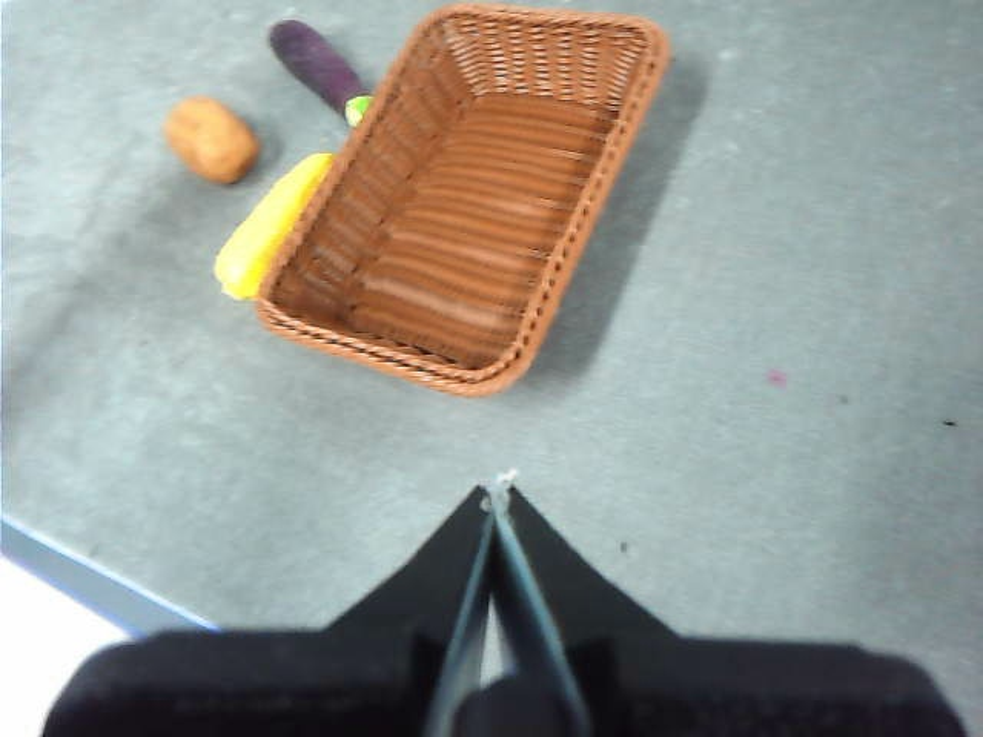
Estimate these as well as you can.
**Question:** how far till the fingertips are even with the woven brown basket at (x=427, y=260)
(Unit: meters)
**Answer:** 0.380 m or so.

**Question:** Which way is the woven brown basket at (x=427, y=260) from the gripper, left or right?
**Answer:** Confirmed: left.

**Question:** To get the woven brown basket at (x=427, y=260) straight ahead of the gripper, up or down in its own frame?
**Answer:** The gripper should go down.

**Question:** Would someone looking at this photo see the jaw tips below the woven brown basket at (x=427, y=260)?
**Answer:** Yes.

